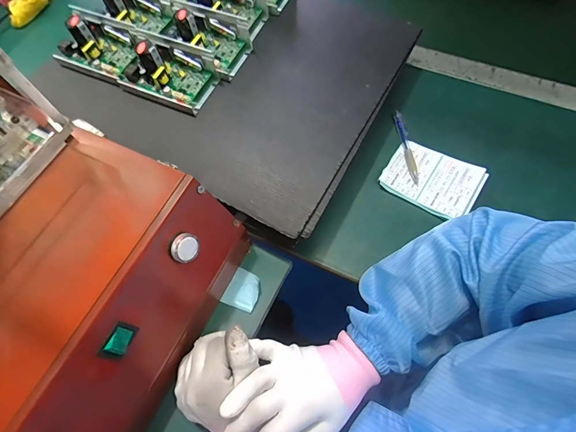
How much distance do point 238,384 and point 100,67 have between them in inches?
18.95

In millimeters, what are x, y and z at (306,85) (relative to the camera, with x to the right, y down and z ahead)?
(27, -187, 476)

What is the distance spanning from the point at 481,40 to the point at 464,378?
91.0 cm

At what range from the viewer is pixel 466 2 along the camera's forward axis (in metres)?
0.805

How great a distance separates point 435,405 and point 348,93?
0.384 metres

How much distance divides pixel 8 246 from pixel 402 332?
0.393 m

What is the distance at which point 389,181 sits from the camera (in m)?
0.485

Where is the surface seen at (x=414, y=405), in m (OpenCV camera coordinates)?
(0.117, 0.174, 0.306)

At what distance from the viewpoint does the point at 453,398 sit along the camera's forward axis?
291 millimetres

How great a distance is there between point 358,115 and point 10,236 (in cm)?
41.9

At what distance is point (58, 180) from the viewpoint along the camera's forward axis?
336 mm

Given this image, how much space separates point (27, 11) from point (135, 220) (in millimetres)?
658

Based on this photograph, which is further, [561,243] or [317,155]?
[317,155]

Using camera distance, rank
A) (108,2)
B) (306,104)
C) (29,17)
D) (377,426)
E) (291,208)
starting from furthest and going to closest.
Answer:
1. (29,17)
2. (108,2)
3. (306,104)
4. (291,208)
5. (377,426)

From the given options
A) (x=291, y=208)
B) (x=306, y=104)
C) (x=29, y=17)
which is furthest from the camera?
(x=29, y=17)

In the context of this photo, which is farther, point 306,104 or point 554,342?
point 306,104

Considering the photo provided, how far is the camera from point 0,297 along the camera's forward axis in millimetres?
290

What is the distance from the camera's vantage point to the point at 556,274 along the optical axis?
272 mm

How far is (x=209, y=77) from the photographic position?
483mm

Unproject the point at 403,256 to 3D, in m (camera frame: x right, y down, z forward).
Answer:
(0.140, 0.049, 0.403)

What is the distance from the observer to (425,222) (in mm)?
458

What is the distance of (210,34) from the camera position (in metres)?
0.512

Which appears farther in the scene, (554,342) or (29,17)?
(29,17)
